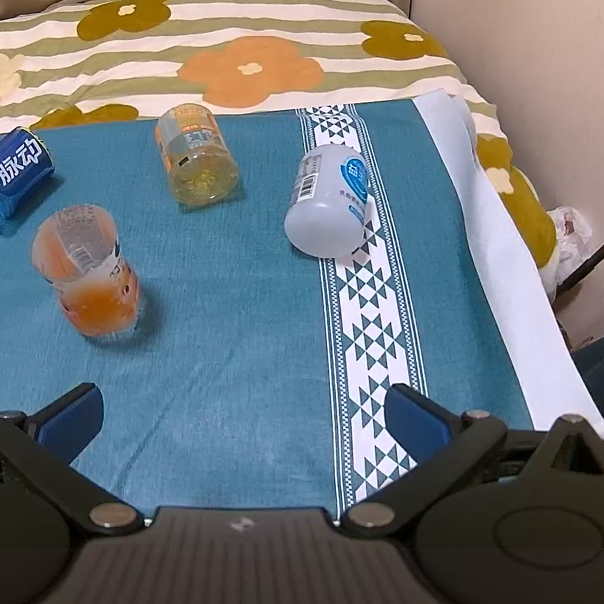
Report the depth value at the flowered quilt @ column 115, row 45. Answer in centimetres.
90.0 centimetres
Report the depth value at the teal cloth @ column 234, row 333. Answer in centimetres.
31.4 centimetres
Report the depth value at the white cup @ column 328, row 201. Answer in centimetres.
30.1 centimetres
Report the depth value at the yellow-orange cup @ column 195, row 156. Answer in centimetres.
33.4 centimetres
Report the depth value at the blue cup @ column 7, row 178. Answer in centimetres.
34.9 centimetres
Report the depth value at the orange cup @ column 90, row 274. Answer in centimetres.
25.0 centimetres
